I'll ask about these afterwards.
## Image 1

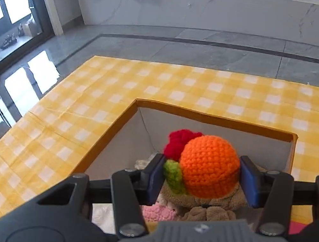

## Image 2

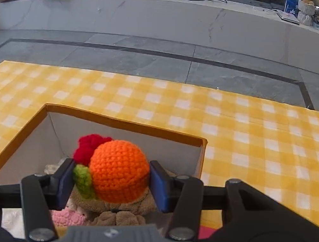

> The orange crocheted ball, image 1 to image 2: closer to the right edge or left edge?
Left edge
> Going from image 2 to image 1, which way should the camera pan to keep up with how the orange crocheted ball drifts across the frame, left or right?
Right
